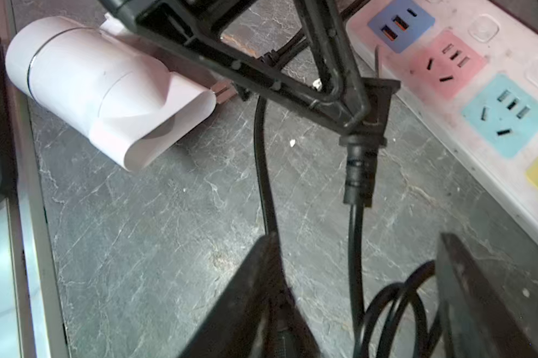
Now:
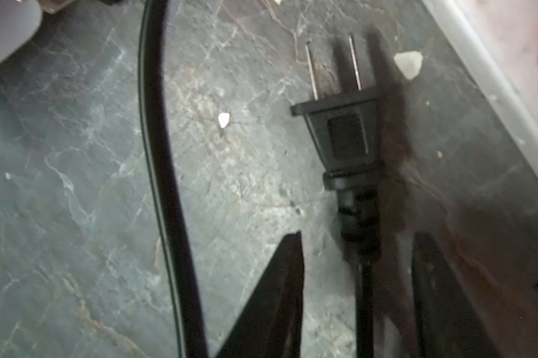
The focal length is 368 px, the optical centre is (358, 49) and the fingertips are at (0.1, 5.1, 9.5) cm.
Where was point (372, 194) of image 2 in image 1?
[373, 154]
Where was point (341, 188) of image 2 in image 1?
[352, 143]
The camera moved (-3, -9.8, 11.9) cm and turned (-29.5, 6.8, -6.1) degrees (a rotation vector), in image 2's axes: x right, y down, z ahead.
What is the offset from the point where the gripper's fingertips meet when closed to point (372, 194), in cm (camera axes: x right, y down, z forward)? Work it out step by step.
Same point in image 1: (373, 154)
Lens distortion: small
With the camera's turn undone = (373, 154) rotated by (29.5, -6.8, 6.1) degrees = (328, -41)
Disparity in y = -41 − 194 = -235 px
Pixels from centre = -41 − 49 = -90 px
Depth = (focal length × move down − pixels from centre × move ahead) ÷ disparity = (368 × (-9.8) − (-90) × 11.9) ÷ (-235) = (-3606.4 − (-1071)) ÷ (-235) = -2535.4 ÷ (-235) = 10.8 cm
Right of the camera ≈ 0.4 cm
Down from the camera ≈ 4.0 cm
From the fingertips = (right, down, depth) − fingertips = (0.4, 4.0, 10.8) − (0.1, 5.1, 9.5) = (0.3, -1.1, 1.3) cm
Between the fingers? no
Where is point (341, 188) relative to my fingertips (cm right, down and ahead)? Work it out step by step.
Same point in image 1: (352, 143)
Lens distortion: small
With the camera's turn undone = (352, 143) rotated by (29.5, -6.8, 6.1) degrees = (307, -54)
Disparity in y = -54 − 188 = -242 px
Pixels from centre = -54 − 49 = -103 px
Depth = (focal length × move down − pixels from centre × move ahead) ÷ disparity = (368 × (-9.8) − (-103) × 11.9) ÷ (-242) = (-3606.4 − (-1225.7)) ÷ (-242) = -2380.7 ÷ (-242) = 9.8 cm
Right of the camera ≈ -0.4 cm
Down from the camera ≈ 3.5 cm
From the fingertips = (right, down, depth) − fingertips = (-0.4, 3.5, 9.8) − (0.1, 5.1, 9.5) = (-0.5, -1.6, 0.3) cm
Between the fingers? maybe
